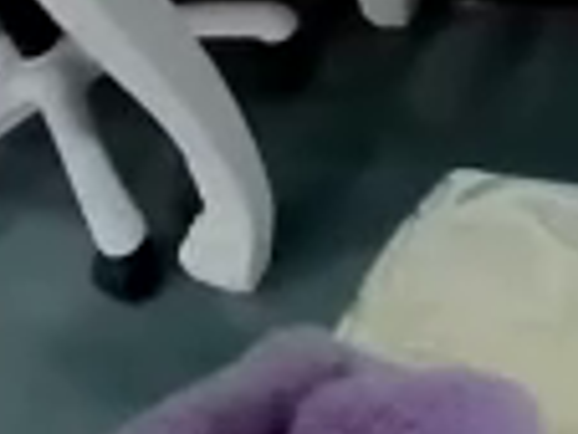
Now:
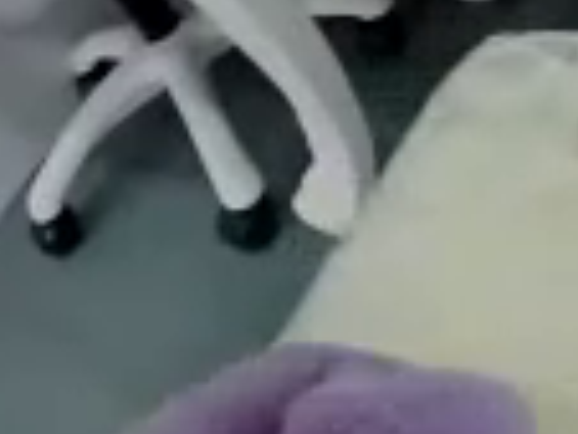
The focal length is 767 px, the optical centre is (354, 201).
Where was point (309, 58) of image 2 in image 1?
[196, 89]
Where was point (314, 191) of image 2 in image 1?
[204, 241]
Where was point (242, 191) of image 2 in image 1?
[122, 235]
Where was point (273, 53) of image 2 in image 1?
[153, 83]
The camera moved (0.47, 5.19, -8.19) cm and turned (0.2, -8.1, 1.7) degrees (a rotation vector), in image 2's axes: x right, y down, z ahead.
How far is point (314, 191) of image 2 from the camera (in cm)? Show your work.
Match in image 1: (204, 241)
Lens distortion: small
Corrected for the turn = (204, 241) rotated by (-0.2, 8.1, -1.7) degrees = (315, 246)
Parallax in y = 246 - 191 = 55 px
Pixels from centre = 246 - 201 = 45 px
Depth = (focal length · move down - pixels from centre · move ahead) / parallax = (767 · 5.19 - 45 · (-8.19)) / 55 = (3980.73 - (-368.55)) / 55 = 4349.28 / 55 = 79.1 cm
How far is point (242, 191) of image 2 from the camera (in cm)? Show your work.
Match in image 1: (122, 235)
Lens distortion: small
Corrected for the turn = (122, 235) rotated by (-0.2, 8.1, -1.7) degrees = (237, 242)
Parallax in y = 242 - 191 = 51 px
Pixels from centre = 242 - 201 = 41 px
Depth = (focal length · move down - pixels from centre · move ahead) / parallax = (767 · 5.19 - 41 · (-8.19)) / 51 = (3980.73 - (-335.79)) / 51 = 4316.52 / 51 = 84.6 cm
